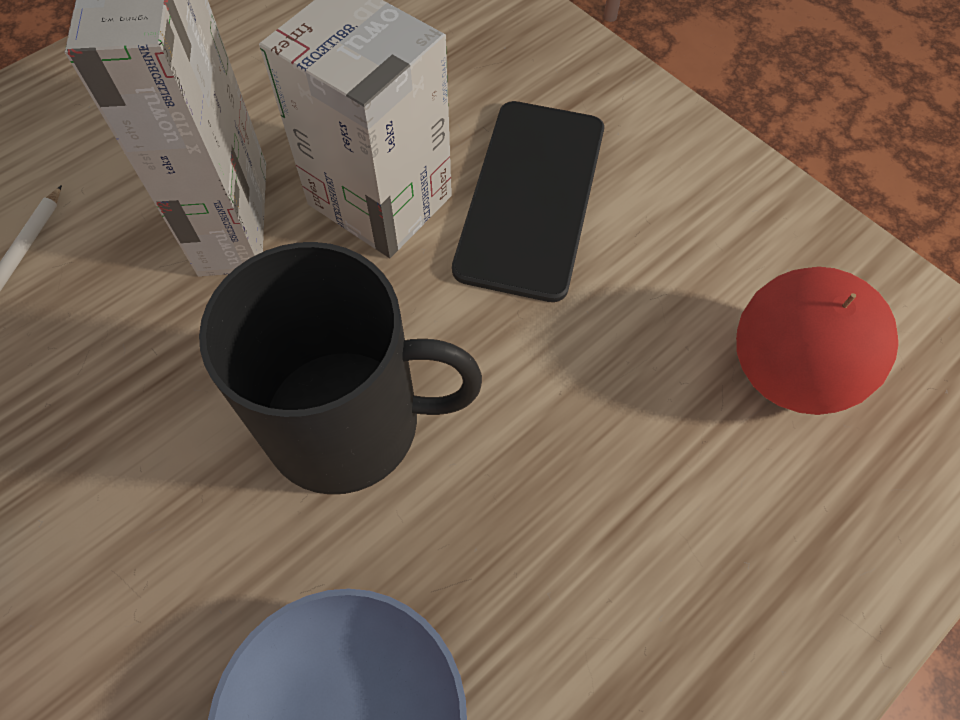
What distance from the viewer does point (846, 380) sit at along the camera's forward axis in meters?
0.379

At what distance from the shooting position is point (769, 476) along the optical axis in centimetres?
41.8

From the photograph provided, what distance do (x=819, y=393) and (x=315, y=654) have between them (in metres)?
0.287

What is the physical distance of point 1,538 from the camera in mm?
398

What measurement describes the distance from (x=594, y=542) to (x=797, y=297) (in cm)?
16.7

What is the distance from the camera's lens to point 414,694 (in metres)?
0.361

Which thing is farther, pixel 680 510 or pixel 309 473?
pixel 680 510

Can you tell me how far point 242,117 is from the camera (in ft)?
1.494

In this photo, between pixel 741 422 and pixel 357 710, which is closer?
pixel 357 710

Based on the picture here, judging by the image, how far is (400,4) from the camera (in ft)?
1.929

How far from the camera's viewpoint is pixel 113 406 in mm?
432

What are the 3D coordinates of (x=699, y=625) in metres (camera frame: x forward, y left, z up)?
(0.382, -0.112, -0.136)

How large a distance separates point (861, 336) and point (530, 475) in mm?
185

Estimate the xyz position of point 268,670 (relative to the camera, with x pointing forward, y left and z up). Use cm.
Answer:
(36.0, 10.2, -15.0)

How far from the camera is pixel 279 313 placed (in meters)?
0.387

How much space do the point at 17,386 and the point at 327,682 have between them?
25.3cm

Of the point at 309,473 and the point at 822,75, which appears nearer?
the point at 309,473
